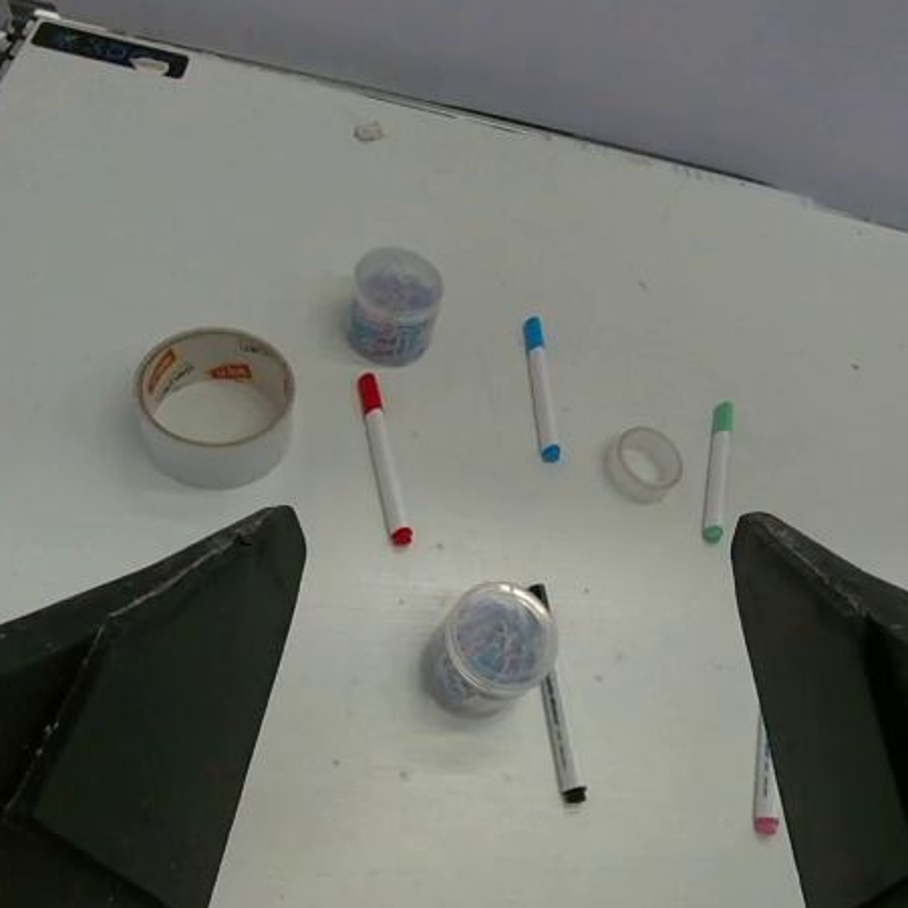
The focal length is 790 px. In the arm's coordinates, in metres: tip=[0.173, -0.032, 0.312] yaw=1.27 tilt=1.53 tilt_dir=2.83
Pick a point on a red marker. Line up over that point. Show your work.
Red marker: at (371, 401)
Spot straight below the gripper: (328, 829)
Offset right in the image ~ -0.016 m (as if seen from straight overhead; perspective puts the point's pixel right of the landing spot)
Offset up in the image ~ 0.251 m
Image right, in the arm's axes = (cos(yaw), sin(yaw)) = (cos(1.27), sin(1.27)) = (0.296, 0.955)
Image up, in the arm's axes = (-sin(yaw), cos(yaw)) = (-0.955, 0.296)
Move = offset right * image right + offset up * image up = -0.016 * (0.296, 0.955) + 0.251 * (-0.955, 0.296) = (-0.244, 0.059) m
Target = tip + move = (0.173, -0.032) + (-0.244, 0.059) = (-0.071, 0.027) m
Length of the move = sqrt((-0.244)**2 + 0.059**2) = 0.251 m
Lined up before the move (within 0.02 m)? 0.251 >= 0.02, so no
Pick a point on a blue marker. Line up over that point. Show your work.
Blue marker: at (546, 429)
Spot straight below the gripper: (328, 829)
Offset right in the image ~ 0.102 m
Offset up in the image ~ 0.257 m
Image right, in the arm's axes = (cos(yaw), sin(yaw)) = (cos(1.27), sin(1.27)) = (0.296, 0.955)
Image up, in the arm's axes = (-sin(yaw), cos(yaw)) = (-0.955, 0.296)
Move = offset right * image right + offset up * image up = 0.102 * (0.296, 0.955) + 0.257 * (-0.955, 0.296) = (-0.215, 0.173) m
Target = tip + move = (0.173, -0.032) + (-0.215, 0.173) = (-0.042, 0.141) m
Length of the move = sqrt((-0.215)**2 + 0.173**2) = 0.276 m
Lined up before the move (within 0.02 m)? 0.276 >= 0.02, so no
